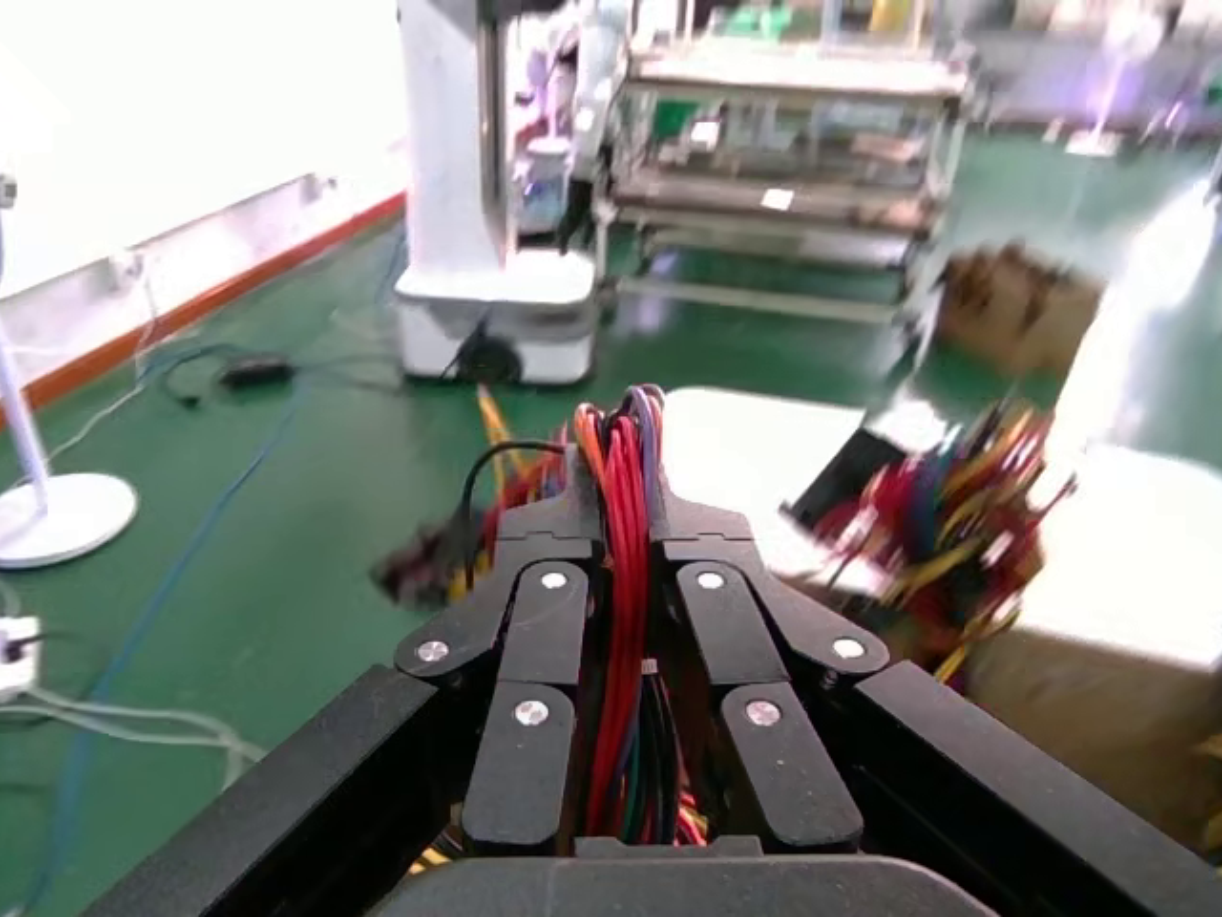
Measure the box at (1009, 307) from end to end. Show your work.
True size: about 50.0 cm
Opposite edges: (941, 276), (1080, 341)
Size in the image = sqrt((1080 - 941)^2 + (341 - 276)^2) = 153 px
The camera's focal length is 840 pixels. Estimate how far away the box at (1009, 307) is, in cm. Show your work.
Distance from the camera = focal length * true size / size in the image = 840 * 50.0 / 153 = 274.5 cm
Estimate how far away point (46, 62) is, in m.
2.436
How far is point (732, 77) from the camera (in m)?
2.704
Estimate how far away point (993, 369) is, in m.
2.871
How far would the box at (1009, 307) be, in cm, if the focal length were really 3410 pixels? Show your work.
Distance from the camera = focal length * true size / size in the image = 3410 * 50.0 / 153 = 1114.4 cm
